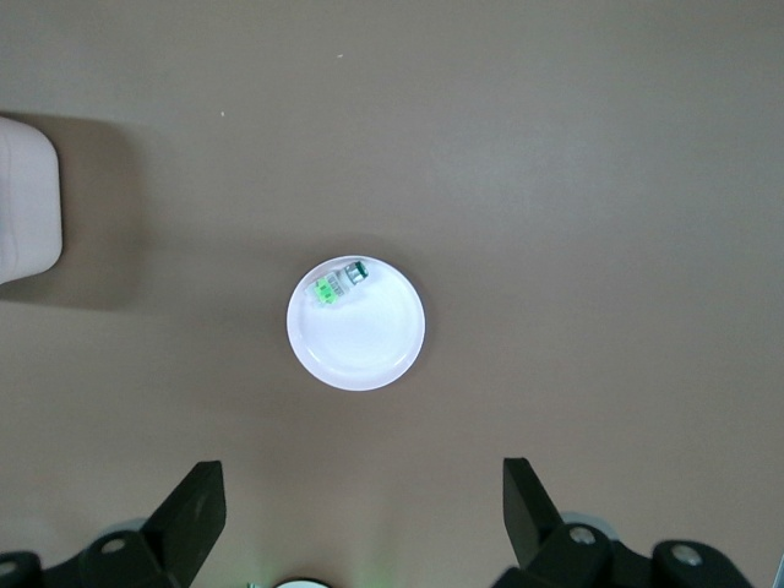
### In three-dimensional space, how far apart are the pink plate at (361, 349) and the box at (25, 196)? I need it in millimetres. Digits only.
452

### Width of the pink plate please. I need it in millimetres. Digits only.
186

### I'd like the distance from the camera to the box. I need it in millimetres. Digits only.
563

